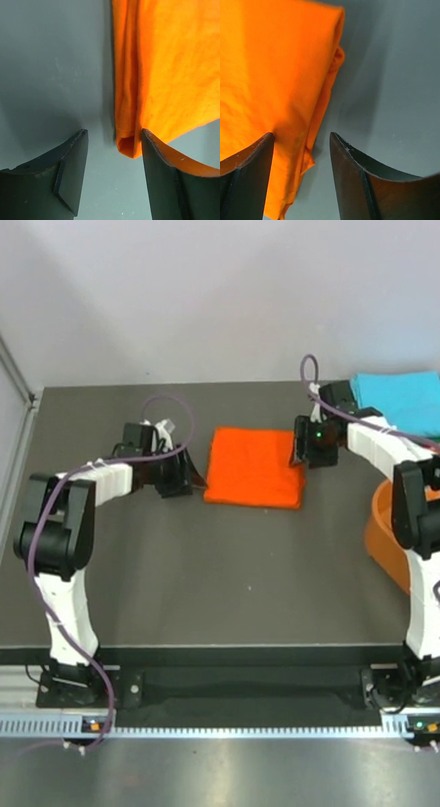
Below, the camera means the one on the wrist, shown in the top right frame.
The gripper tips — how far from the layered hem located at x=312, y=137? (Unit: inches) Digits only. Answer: 0.5
